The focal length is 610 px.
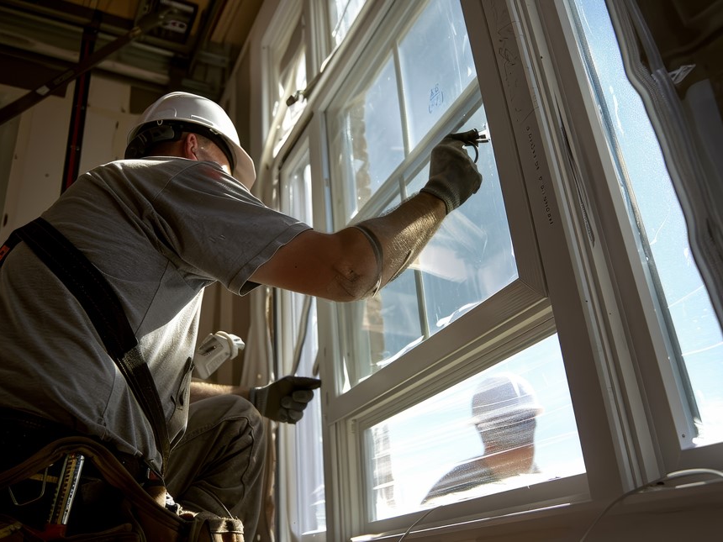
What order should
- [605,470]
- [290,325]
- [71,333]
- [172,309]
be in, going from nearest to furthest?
[605,470], [71,333], [172,309], [290,325]

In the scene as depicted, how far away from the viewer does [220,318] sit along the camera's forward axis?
2879mm

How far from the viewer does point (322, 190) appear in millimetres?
1949

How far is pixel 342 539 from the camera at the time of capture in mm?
1581

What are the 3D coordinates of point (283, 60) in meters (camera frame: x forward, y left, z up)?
(2.88, 0.37, 0.99)

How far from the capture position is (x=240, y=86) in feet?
11.0

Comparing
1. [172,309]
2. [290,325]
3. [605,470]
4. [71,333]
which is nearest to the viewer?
[605,470]

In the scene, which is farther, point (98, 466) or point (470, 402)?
point (470, 402)

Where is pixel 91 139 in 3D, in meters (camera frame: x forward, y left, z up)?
(3.13, 1.39, 0.68)

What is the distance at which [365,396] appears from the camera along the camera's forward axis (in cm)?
152

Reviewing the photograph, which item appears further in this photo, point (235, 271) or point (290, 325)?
point (290, 325)

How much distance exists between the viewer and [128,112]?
3.30m

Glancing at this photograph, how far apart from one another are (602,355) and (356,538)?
887 mm

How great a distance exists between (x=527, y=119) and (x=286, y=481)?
1.56m

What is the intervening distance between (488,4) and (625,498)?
893mm

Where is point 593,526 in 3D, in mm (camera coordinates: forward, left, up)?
(741, -279, -307)

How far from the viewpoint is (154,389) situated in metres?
1.12

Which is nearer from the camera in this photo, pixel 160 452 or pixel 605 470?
pixel 605 470

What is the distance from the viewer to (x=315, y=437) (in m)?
2.04

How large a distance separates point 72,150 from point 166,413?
2288 millimetres

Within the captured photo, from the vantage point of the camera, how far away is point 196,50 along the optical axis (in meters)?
3.37

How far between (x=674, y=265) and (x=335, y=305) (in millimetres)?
1113

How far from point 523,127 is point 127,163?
2.58 ft
